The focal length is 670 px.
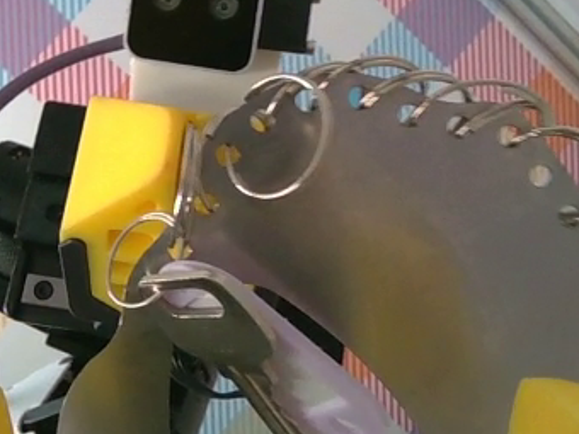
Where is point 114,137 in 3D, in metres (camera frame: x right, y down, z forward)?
(-0.037, -0.017, 0.138)

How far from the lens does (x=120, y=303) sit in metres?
0.149

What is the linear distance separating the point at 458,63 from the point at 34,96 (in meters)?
0.491

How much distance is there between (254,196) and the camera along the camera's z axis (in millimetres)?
128

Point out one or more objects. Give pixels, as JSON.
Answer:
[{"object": "keyring", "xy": [225, 329]}]

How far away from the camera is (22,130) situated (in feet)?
2.338

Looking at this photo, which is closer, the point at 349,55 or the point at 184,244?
the point at 184,244

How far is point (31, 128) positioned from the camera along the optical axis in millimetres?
713

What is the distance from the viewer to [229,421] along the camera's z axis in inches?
30.82

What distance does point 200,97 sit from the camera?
21.1 cm

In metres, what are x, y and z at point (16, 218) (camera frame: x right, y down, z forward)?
(-0.107, 0.001, 0.257)

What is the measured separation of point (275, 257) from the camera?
130 mm

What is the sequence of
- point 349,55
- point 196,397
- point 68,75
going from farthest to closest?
point 349,55
point 68,75
point 196,397

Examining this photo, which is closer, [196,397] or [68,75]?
[196,397]

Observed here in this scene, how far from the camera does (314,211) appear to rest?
12.5cm

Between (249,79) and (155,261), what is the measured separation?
0.093 meters

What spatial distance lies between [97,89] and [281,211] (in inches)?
25.52
